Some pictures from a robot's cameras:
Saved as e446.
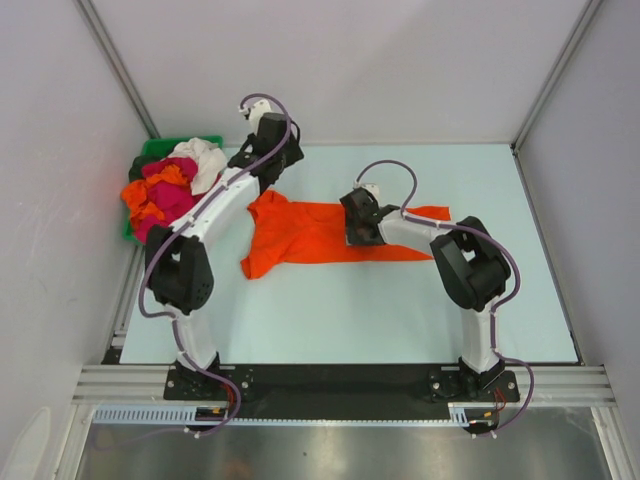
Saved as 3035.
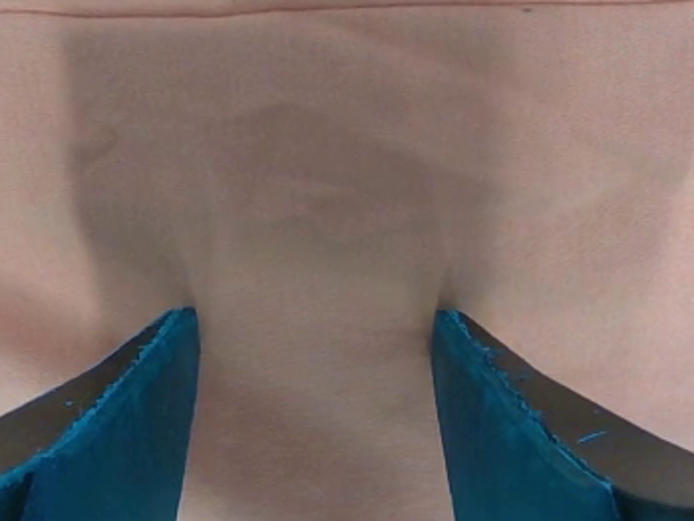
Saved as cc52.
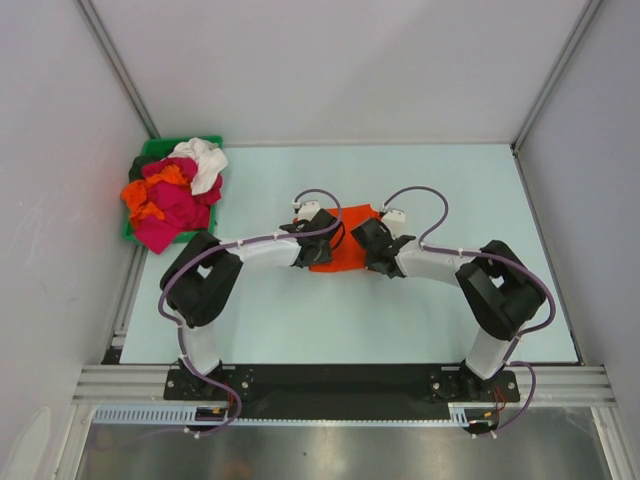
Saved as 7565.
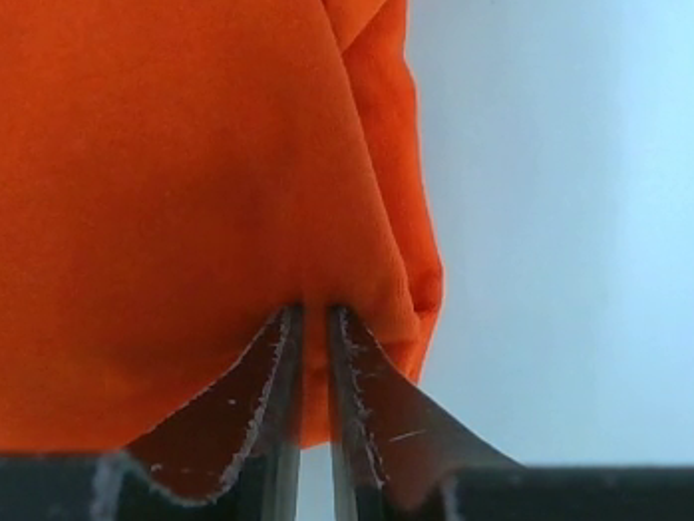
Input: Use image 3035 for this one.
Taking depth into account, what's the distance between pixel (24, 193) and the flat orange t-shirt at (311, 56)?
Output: 5.9 centimeters
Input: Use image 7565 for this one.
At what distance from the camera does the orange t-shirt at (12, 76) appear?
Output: 13.6 centimeters
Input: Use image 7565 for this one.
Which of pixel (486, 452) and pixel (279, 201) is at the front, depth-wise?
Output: pixel (486, 452)
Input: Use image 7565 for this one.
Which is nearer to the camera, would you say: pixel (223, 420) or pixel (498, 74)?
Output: pixel (223, 420)
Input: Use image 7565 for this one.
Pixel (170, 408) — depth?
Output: 15.5 centimeters
